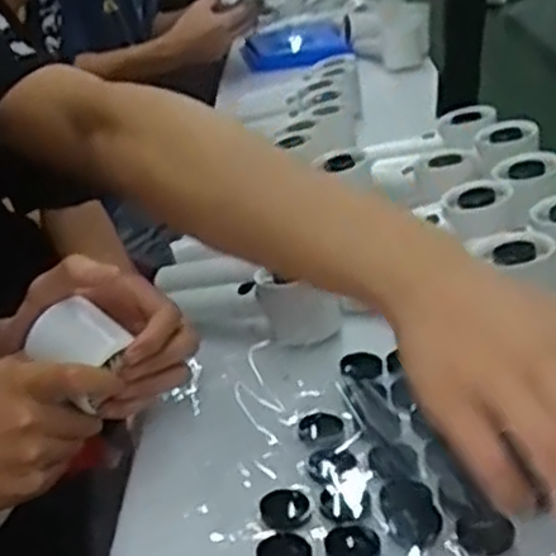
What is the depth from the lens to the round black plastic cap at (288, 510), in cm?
50.6
